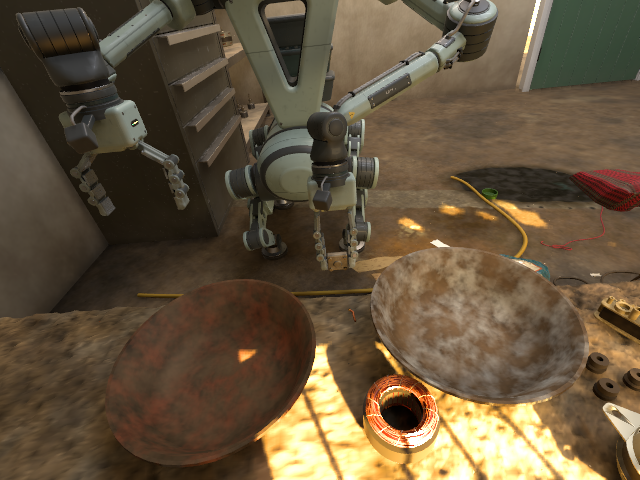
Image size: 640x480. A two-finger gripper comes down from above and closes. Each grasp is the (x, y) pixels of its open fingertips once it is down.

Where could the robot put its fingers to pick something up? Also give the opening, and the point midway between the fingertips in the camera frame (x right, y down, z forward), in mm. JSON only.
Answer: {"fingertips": [[411, 420], [446, 430]], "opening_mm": 49, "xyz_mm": [159, 271, 470]}

